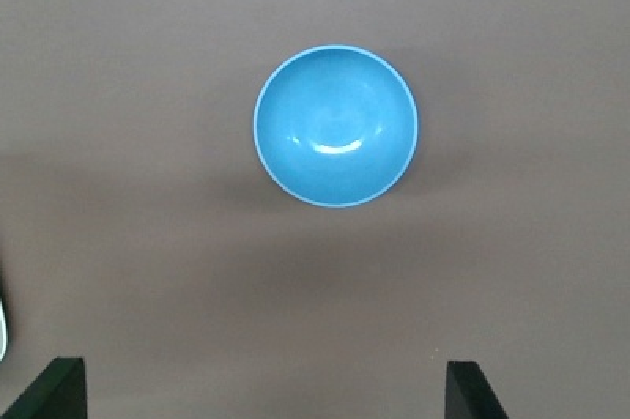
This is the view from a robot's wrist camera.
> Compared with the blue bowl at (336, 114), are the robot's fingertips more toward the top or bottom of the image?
bottom
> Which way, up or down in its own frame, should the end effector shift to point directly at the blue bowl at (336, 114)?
up
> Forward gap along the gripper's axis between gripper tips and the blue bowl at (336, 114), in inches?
14.9
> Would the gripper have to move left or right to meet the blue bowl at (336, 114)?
right
